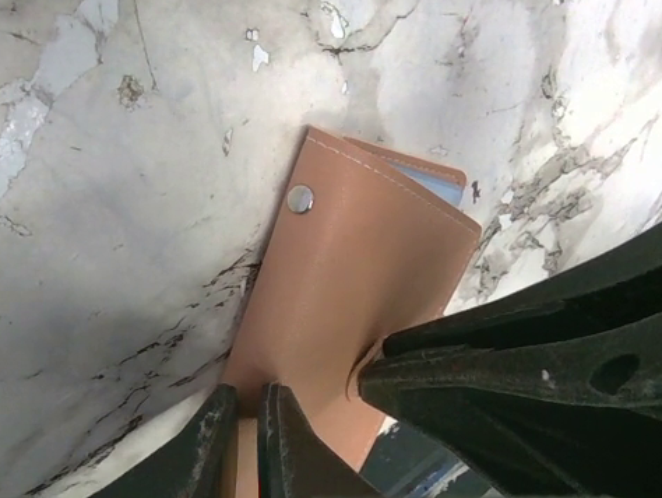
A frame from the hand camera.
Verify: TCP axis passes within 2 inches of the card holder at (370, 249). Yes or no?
Yes.

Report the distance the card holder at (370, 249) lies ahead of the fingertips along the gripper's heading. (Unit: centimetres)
2.8 centimetres forward.

